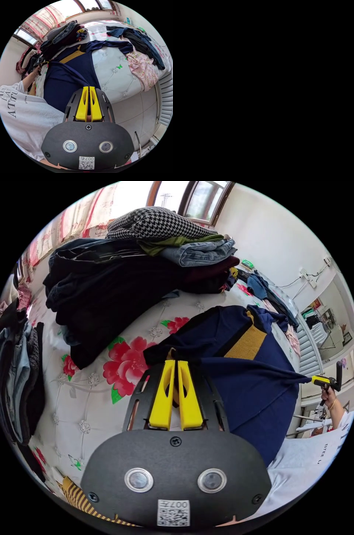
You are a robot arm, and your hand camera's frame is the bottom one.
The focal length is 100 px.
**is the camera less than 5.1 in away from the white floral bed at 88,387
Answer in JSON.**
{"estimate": false}

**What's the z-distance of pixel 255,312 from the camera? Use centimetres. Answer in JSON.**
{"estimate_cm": 33.2}

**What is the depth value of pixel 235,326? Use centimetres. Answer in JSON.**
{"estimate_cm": 29.3}

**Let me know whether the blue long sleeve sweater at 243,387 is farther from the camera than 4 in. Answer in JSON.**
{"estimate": true}

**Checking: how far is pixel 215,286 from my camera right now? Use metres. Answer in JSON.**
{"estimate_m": 0.298}

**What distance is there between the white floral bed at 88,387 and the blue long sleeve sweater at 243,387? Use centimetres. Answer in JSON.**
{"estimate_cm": 35.3}

